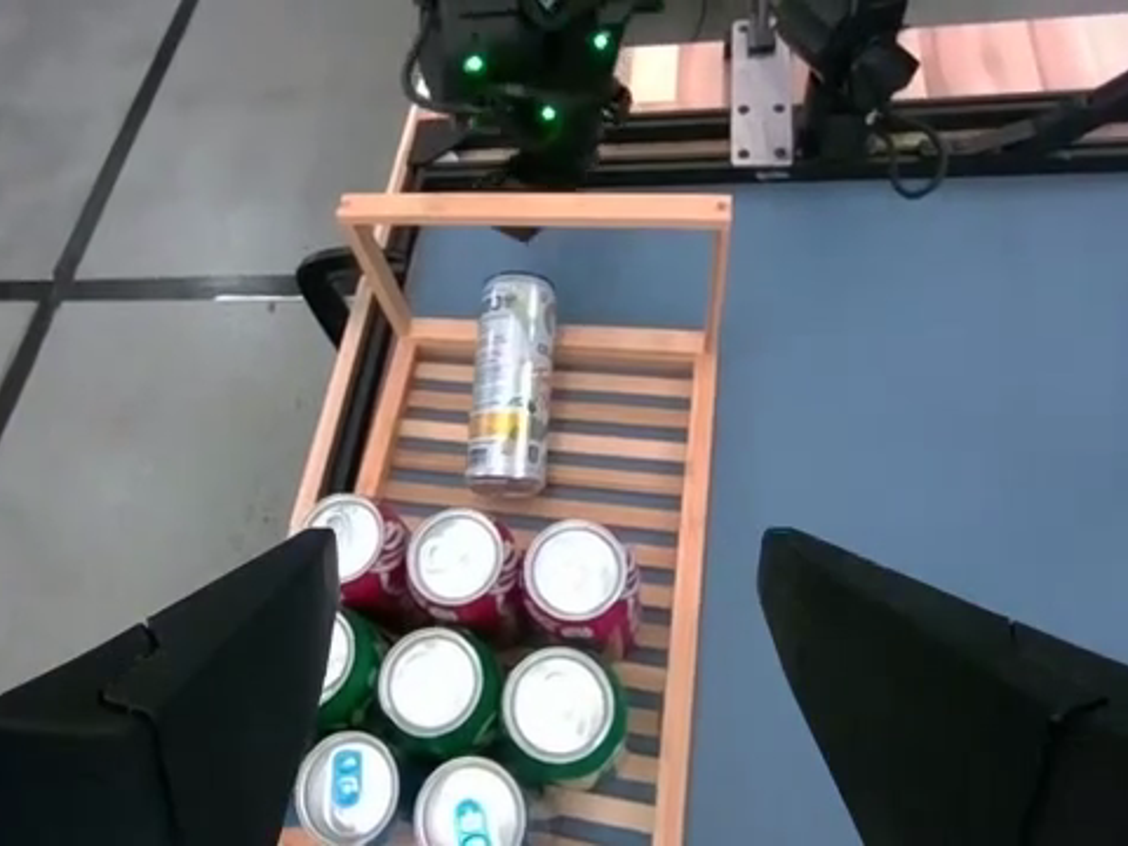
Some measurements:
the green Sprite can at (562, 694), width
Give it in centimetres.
approx. 5.9 cm

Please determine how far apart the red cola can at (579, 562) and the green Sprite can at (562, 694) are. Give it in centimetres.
approx. 6.8 cm

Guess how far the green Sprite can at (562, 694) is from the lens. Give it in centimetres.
approx. 37.1 cm

